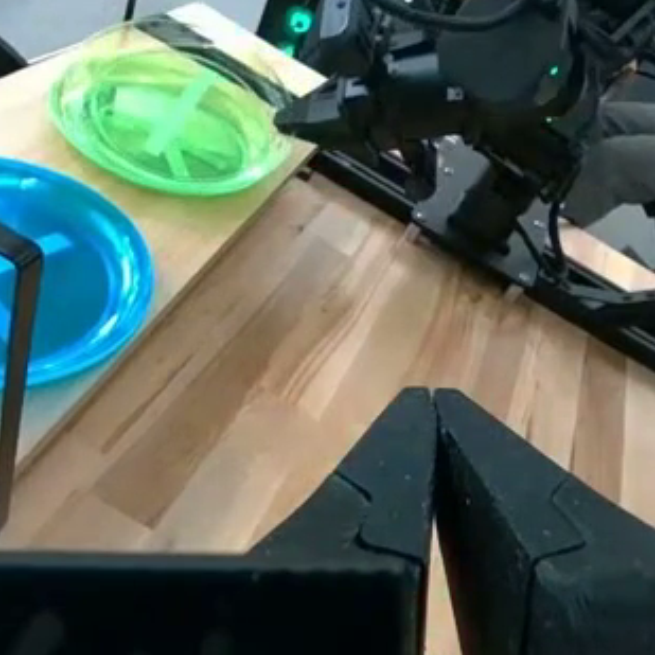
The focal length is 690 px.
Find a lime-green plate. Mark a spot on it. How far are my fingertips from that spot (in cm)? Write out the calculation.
Where the fingertips would meet: at (438, 420), depth ≈ 11.0 cm
Lime-green plate: at (151, 126), depth ≈ 49.5 cm
Ahead = object depth - fingertip depth = 49.5 - 11.0 = 38.5 cm
Right of the fingertips ≈ -17.1 cm
Down from the fingertips ≈ -14.5 cm
Distance = √(ahead² + right² + down²) = √(38.5² + (-17.1)² + (-14.5)²) = 44.6 cm
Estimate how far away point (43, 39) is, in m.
2.141
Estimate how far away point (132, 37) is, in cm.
58.8
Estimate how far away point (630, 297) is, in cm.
62.5
